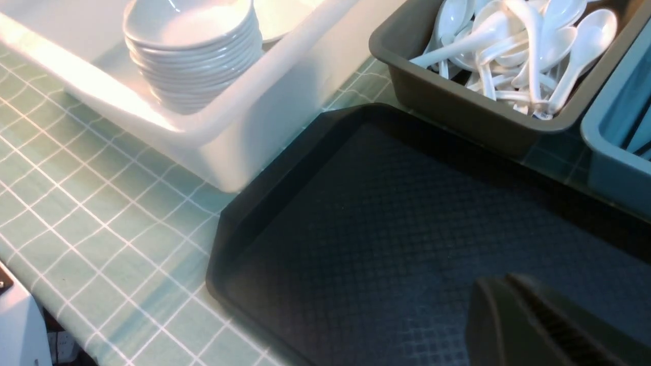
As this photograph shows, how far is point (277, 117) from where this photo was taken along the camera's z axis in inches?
19.52

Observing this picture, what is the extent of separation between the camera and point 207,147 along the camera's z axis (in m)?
0.43

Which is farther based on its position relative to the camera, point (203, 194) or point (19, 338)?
point (203, 194)

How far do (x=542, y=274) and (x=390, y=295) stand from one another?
0.15 m

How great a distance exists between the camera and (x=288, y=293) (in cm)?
44.5

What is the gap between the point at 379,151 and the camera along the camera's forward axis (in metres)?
0.54

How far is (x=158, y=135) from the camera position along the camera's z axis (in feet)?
1.37

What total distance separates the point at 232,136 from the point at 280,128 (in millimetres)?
83

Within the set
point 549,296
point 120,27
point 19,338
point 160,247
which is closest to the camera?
point 549,296

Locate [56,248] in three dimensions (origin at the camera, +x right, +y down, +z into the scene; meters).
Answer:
(-0.285, 0.070, 0.498)

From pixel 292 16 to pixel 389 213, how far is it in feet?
1.23

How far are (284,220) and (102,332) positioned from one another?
0.20m

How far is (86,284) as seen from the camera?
0.47 m

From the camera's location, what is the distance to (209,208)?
513 mm

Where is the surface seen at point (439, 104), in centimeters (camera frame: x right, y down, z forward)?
(12.6, -8.7, 51.3)

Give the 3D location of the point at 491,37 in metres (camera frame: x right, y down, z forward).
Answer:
(0.185, -0.163, 0.518)

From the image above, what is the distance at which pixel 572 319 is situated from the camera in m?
0.09

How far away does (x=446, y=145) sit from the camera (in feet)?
1.76

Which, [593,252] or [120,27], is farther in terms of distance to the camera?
[120,27]

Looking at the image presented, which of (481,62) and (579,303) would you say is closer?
(579,303)

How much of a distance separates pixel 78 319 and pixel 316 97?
1.121ft

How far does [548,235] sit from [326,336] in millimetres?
242

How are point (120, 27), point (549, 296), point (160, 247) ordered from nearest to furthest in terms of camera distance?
point (549, 296), point (160, 247), point (120, 27)
